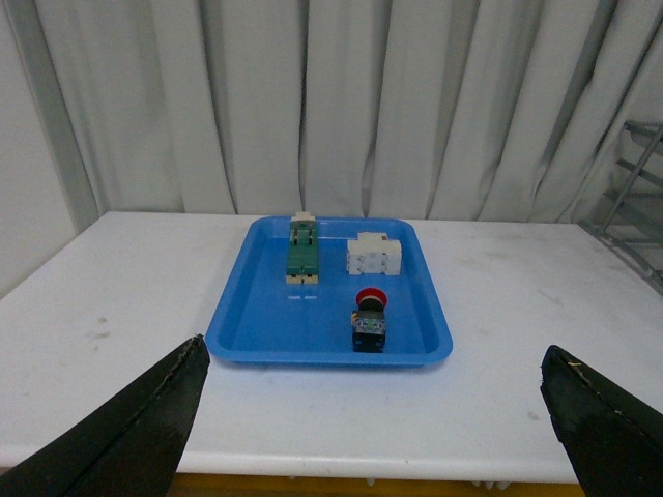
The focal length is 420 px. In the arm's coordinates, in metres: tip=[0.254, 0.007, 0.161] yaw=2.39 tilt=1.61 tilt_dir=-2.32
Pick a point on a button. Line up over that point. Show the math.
Button: at (371, 318)
Going straight down, the gripper lands: below the picture
Error right in the picture ≈ 0.041 m
Error up in the picture ≈ 0.297 m
Picture right, in the arm's axes = (cos(yaw), sin(yaw)) = (cos(2.39), sin(2.39)) = (-0.731, 0.683)
Picture up, in the arm's axes = (-sin(yaw), cos(yaw)) = (-0.683, -0.731)
Move = error right * picture right + error up * picture up = 0.041 * (-0.731, 0.683) + 0.297 * (-0.683, -0.731) = (-0.233, -0.189) m
Goal = tip + move = (0.254, 0.007) + (-0.233, -0.189) = (0.021, -0.182) m
Length of the move = sqrt((-0.233)^2 + (-0.189)^2) = 0.300 m
Lined up before moving (within 0.02 m)? 0.300 >= 0.02, so no
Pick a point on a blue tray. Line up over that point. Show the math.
Blue tray: at (259, 331)
Going straight down, the gripper lands: below the picture
Error right in the picture ≈ -0.089 m
Error up in the picture ≈ 0.314 m
Picture right, in the arm's axes = (cos(yaw), sin(yaw)) = (cos(2.39), sin(2.39)) = (-0.731, 0.683)
Picture up, in the arm's axes = (-sin(yaw), cos(yaw)) = (-0.683, -0.731)
Move = error right * picture right + error up * picture up = -0.089 * (-0.731, 0.683) + 0.314 * (-0.683, -0.731) = (-0.149, -0.290) m
Goal = tip + move = (0.254, 0.007) + (-0.149, -0.290) = (0.105, -0.283) m
Length of the move = sqrt((-0.149)^2 + (-0.290)^2) = 0.326 m
Lined up before moving (within 0.02 m)? 0.326 >= 0.02, so no
